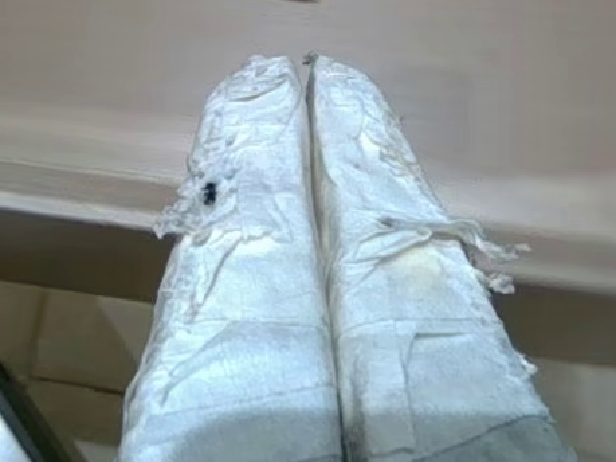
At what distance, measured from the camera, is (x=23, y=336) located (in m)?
0.735

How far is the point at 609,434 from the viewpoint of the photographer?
0.719 m

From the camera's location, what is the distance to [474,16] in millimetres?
530

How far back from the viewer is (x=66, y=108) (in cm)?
51.0

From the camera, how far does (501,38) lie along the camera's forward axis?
527 mm

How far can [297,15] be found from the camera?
0.527 m

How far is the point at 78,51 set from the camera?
0.517 meters

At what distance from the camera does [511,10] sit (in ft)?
1.741

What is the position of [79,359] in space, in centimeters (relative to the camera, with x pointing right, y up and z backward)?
(-19.4, -10.7, -73.1)

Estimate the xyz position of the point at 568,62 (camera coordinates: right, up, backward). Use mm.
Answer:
(151, 100, -524)

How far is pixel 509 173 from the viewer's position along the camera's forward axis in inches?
20.07
